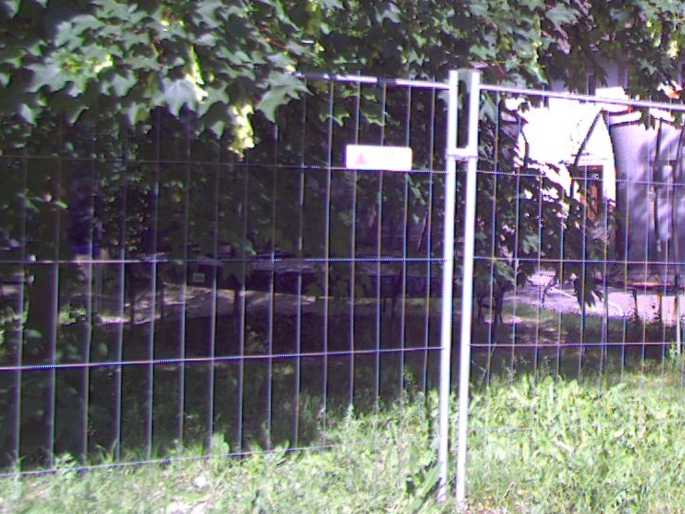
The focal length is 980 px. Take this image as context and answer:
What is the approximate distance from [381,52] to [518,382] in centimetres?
303

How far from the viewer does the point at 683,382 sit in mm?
7326

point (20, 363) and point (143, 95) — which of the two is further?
point (20, 363)

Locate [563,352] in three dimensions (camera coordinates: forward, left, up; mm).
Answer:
(9198, -2093, -887)

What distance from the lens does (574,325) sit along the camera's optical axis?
12053 mm

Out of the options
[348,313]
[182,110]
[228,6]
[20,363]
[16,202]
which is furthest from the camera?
[348,313]

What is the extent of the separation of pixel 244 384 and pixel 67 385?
1284 millimetres

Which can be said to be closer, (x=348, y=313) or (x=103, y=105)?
(x=103, y=105)

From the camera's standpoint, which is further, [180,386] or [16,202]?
[180,386]

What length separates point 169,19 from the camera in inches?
130

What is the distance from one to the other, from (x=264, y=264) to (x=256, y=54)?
651 centimetres

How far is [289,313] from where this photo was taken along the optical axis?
12.6 m

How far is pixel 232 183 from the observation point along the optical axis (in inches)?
214

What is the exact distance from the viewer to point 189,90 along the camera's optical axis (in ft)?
10.3

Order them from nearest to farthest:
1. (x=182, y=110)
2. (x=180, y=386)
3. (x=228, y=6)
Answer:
(x=182, y=110) → (x=228, y=6) → (x=180, y=386)

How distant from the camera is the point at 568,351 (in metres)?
9.62

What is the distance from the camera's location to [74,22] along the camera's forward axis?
319cm

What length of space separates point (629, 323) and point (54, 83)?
9254 mm

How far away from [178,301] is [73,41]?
35.7ft

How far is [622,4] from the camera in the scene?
4763 millimetres

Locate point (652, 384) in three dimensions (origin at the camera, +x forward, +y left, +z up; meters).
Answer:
(7.21, -2.34, -0.94)

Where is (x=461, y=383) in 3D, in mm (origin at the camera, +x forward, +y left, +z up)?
(7169, -867, -882)

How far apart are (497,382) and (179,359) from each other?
9.80 ft
